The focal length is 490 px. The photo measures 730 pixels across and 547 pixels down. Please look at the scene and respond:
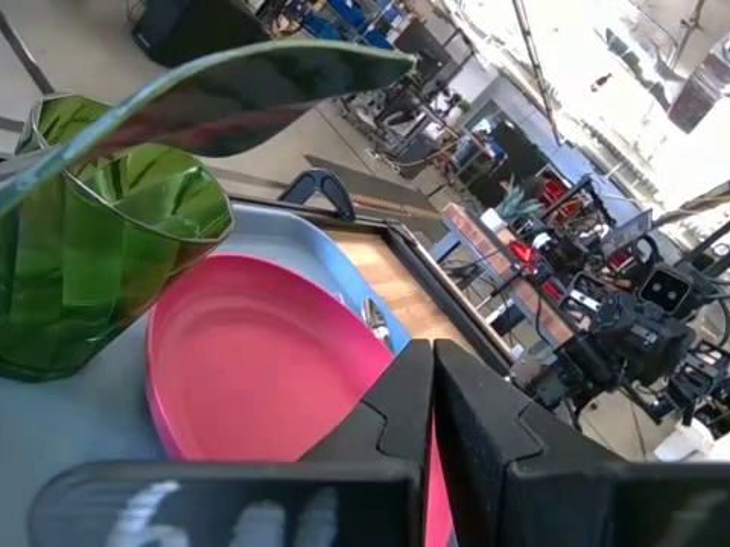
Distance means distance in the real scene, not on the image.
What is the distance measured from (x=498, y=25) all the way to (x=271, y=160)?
9.361 feet

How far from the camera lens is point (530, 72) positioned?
15.519 ft

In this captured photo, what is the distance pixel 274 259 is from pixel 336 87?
44.3 centimetres

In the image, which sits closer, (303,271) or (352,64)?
(352,64)

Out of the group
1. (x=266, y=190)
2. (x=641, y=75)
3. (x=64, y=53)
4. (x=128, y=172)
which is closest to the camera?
(x=128, y=172)

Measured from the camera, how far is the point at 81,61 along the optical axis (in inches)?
100.17

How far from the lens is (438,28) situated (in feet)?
16.585

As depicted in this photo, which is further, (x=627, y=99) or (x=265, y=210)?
(x=627, y=99)

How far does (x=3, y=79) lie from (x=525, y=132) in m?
4.184

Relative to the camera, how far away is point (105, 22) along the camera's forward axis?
10.326 feet

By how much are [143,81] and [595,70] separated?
12.520 ft

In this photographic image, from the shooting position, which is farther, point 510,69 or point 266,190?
point 510,69

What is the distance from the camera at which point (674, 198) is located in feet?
13.855

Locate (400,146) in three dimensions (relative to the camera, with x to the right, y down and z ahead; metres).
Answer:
(0.392, -1.376, 5.351)

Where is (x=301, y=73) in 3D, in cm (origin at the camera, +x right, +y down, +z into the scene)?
(-0.8, -2.5, 6.3)

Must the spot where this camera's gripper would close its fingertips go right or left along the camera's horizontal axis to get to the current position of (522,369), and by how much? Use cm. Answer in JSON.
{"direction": "right", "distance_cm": 23.3}

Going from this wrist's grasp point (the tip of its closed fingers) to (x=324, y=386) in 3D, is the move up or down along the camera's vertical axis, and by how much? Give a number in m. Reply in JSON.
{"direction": "down", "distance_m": 0.070}

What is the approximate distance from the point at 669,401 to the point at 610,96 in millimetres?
3717

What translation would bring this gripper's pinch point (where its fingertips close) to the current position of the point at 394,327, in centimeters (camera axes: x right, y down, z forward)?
(1.8, 4.1, 44.5)

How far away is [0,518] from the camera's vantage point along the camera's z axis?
0.634 feet

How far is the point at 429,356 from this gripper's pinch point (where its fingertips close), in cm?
1.6

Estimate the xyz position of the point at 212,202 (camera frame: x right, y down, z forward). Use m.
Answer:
(-0.076, -0.035, 0.250)

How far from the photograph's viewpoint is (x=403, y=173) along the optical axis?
17.714ft

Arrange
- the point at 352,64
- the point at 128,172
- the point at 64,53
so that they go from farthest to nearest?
the point at 64,53 → the point at 128,172 → the point at 352,64

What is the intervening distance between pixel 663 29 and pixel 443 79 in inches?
82.21

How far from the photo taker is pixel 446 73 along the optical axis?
5.082 meters

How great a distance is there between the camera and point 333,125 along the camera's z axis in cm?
539.2
